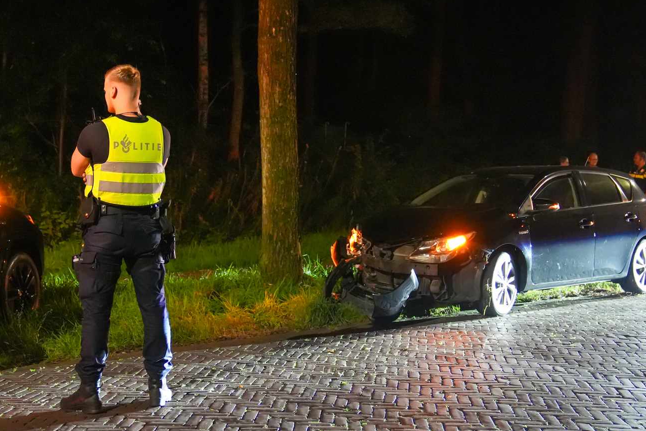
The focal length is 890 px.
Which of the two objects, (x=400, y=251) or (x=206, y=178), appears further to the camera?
(x=206, y=178)

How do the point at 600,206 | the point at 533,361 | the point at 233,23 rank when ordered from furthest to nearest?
1. the point at 233,23
2. the point at 600,206
3. the point at 533,361

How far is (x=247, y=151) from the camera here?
19114mm

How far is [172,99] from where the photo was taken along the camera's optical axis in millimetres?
18929

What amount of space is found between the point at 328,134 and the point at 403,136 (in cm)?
583

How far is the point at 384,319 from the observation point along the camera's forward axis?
334 inches

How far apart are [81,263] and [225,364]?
1.77 metres

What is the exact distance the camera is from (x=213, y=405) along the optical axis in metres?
5.53

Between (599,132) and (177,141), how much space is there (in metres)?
28.1

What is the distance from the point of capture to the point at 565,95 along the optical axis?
1127 inches

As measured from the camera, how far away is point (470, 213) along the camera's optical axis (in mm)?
8987

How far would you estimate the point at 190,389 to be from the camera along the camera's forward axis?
5929mm

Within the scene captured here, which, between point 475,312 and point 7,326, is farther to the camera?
point 475,312

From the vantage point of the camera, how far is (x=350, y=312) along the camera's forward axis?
28.0 ft

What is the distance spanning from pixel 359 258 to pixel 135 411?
3872 millimetres

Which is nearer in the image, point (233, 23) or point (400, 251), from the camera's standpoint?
point (400, 251)

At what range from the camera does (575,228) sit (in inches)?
375

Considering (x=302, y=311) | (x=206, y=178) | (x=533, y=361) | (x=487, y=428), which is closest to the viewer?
(x=487, y=428)

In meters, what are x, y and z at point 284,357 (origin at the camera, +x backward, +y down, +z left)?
(-6.98, 1.12, 0.30)

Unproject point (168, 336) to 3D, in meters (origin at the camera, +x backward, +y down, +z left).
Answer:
(-5.63, 0.77, 0.98)

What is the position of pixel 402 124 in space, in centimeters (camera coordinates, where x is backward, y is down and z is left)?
(-2582, -264, -232)

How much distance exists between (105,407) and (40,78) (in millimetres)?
11603

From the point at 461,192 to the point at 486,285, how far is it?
1.74m
